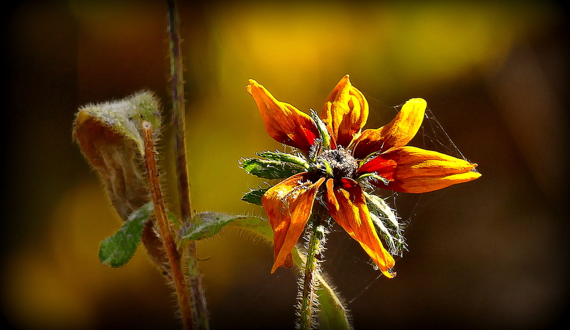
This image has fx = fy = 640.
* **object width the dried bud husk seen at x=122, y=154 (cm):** 2.0
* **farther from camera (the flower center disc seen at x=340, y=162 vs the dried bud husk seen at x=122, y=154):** dried bud husk
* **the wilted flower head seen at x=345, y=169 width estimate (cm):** 5.6
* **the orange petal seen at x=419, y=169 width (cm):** 1.0
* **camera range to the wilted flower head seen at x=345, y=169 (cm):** 15.2
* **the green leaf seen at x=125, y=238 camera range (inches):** 6.3
